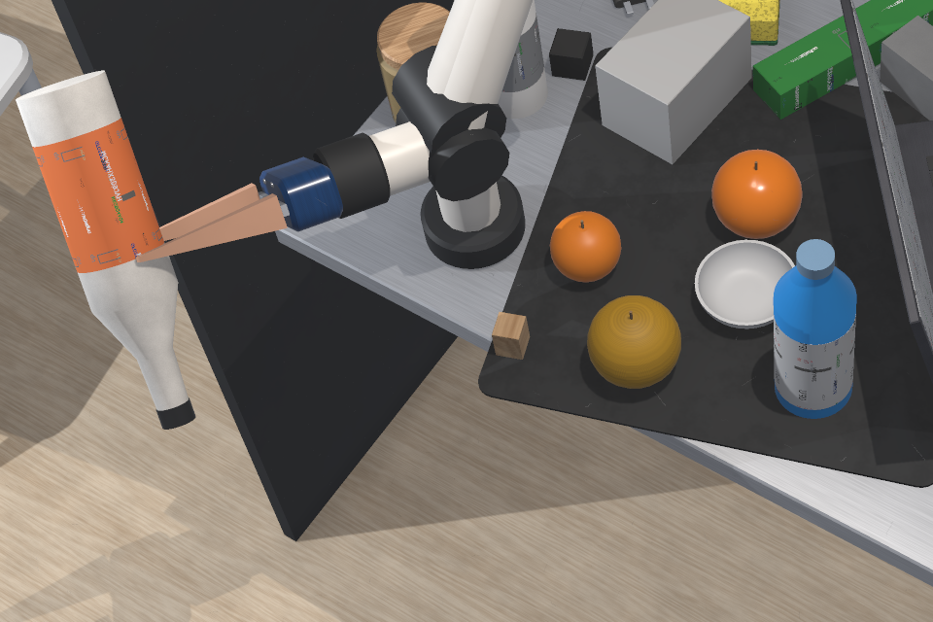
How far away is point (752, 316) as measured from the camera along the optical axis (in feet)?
6.068

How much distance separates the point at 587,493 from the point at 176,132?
34.08 inches

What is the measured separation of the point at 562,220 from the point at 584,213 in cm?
2.3

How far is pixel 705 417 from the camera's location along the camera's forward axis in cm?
180.4

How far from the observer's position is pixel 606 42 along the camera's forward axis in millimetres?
2054

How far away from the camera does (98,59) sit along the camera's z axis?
6.322 ft

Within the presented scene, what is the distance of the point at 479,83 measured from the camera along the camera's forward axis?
1.738 m

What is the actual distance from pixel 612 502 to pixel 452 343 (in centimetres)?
33.4

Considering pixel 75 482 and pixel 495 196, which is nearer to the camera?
pixel 495 196

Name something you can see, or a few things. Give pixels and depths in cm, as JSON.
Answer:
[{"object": "bottle", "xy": [813, 333], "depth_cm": 167.8}, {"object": "bowl", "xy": [741, 282], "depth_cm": 187.1}]

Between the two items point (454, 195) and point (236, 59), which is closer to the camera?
point (454, 195)

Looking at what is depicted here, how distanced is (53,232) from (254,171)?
896 millimetres

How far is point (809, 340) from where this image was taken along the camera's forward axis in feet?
5.537

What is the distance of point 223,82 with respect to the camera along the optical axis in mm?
2113

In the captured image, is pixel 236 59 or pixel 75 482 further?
pixel 75 482

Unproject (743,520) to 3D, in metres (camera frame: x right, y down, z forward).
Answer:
(0.352, 0.265, 2.650)

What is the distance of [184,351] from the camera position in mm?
2904

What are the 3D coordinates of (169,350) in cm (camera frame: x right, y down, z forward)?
(-24.9, 3.3, 175.7)
